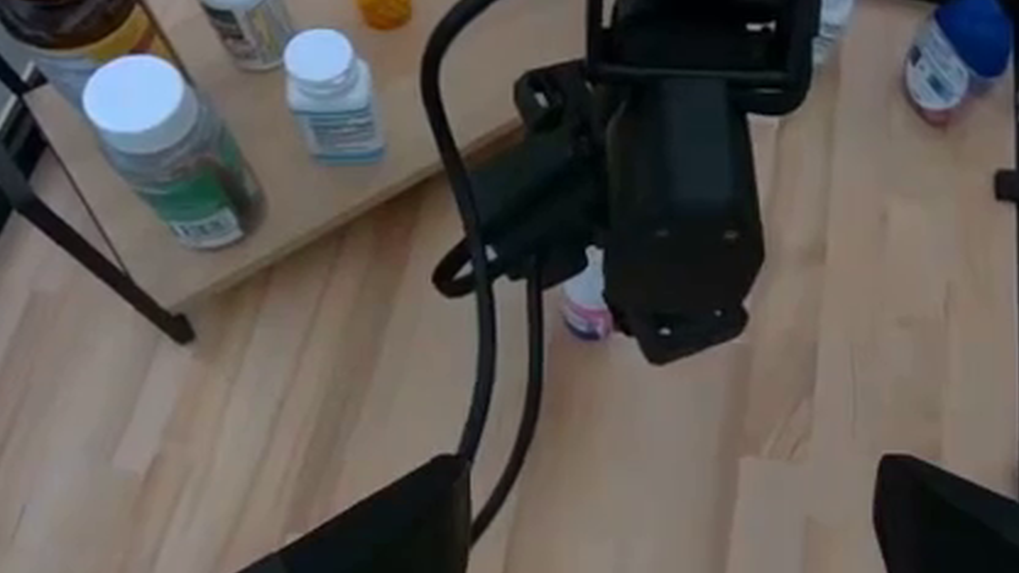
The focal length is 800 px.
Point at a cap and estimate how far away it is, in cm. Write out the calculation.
Pixel: (143, 106)
Edge pixels: (111, 61), (168, 147)
Apparent size = √((168 - 111)² + (147 - 61)²) = 103 px
Real size ≈ 5.4 cm
Distance from the camera = focal length · real size / apparent size = 800 · 5.4 / 103 = 41.9 cm
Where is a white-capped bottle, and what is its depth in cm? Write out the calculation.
Pixel: (331, 104)
Edge pixels: (319, 31), (344, 163)
Apparent size = √((344 - 319)² + (163 - 31)²) = 134 px
Real size ≈ 8.6 cm
Distance from the camera = focal length · real size / apparent size = 800 · 8.6 / 134 = 51.3 cm
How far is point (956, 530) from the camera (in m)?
0.09
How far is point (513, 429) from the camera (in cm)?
52.5
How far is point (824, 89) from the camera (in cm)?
65.0
